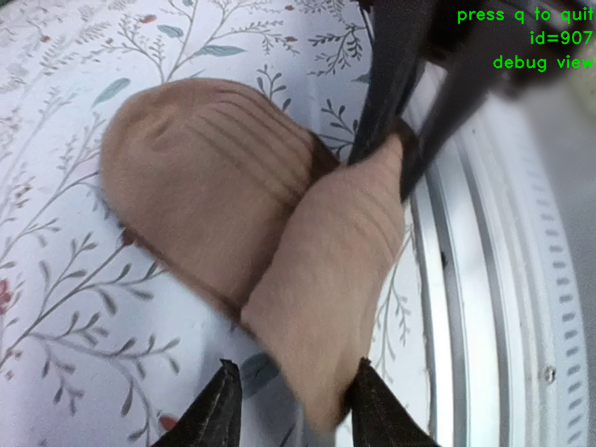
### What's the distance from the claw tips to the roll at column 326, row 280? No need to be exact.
4 centimeters

